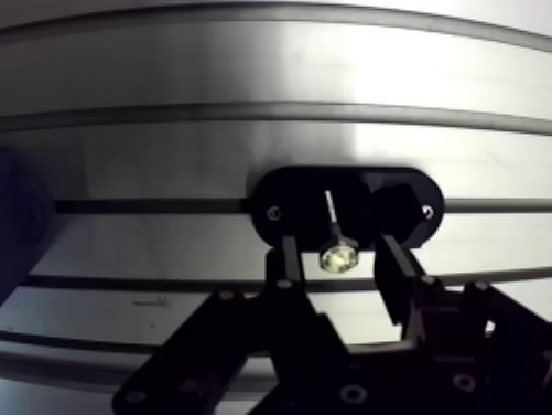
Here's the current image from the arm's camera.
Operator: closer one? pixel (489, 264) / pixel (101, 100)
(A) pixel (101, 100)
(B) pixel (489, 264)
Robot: (A)
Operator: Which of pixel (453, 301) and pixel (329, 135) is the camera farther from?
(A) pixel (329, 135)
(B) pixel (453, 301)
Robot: (A)
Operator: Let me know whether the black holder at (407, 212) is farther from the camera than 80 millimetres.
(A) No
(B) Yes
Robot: (B)
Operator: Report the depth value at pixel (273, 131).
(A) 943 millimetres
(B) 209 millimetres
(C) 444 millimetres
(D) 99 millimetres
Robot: (B)
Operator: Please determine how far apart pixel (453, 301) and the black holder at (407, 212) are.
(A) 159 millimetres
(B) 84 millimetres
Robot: (B)
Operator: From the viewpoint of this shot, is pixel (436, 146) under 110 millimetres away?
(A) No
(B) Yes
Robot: (A)
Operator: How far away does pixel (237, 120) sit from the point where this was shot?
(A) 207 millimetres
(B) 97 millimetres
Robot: (A)
